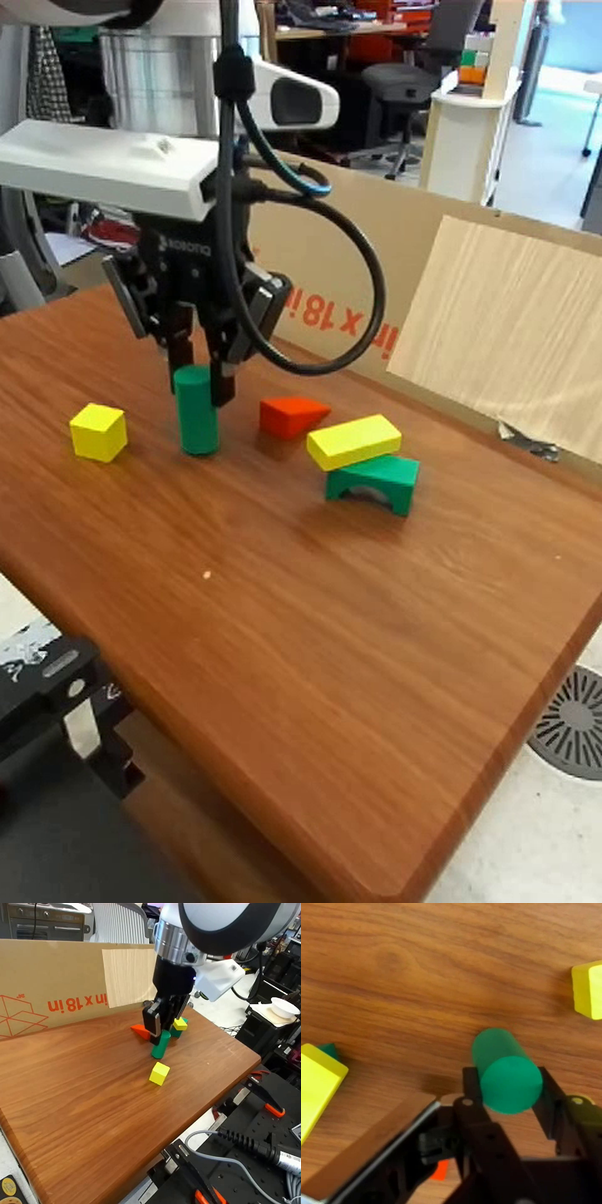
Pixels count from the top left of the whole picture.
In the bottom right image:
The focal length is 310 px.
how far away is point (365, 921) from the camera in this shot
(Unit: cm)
19.1 cm
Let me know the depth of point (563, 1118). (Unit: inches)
4.9 in
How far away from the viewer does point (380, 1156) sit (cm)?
9.3 cm
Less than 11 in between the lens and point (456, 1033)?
yes
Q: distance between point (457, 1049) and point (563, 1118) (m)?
0.098 m
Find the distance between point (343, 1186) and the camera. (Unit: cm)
8.2 cm
